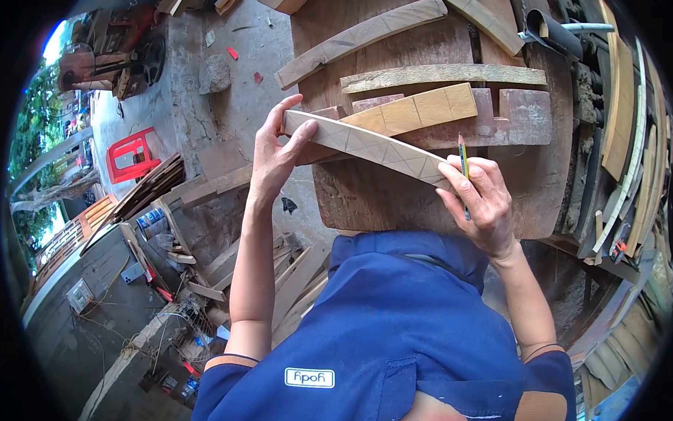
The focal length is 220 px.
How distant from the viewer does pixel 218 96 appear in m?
1.352

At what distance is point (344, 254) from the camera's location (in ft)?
1.260

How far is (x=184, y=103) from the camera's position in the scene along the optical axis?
46.90 inches

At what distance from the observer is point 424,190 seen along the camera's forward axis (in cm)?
34.0

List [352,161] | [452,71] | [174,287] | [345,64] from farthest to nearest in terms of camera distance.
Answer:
[174,287] > [352,161] > [345,64] > [452,71]

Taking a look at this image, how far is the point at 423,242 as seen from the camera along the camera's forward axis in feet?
1.042

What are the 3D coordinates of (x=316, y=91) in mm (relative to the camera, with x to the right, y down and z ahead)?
(-35, -195, 328)

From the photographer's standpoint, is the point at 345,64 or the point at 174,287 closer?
the point at 345,64

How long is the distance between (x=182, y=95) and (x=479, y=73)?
1749 mm

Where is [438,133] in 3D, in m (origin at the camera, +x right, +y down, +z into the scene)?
(0.133, -0.102, 0.257)

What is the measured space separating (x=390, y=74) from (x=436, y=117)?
3.58 inches

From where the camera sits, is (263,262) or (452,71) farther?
(263,262)

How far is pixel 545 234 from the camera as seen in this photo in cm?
27.3

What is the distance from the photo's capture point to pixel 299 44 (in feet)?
0.969

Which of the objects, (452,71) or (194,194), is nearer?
(452,71)

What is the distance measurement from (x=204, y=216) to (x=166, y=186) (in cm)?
42.3

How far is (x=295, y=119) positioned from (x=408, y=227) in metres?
0.258

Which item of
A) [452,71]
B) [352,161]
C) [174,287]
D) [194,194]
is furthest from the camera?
[194,194]

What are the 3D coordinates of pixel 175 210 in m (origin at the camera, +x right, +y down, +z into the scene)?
(-1.141, -0.006, 1.267)

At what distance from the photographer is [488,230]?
0.681 feet

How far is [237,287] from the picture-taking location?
0.294 m

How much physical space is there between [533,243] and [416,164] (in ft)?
4.814

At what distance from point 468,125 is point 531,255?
148.7cm
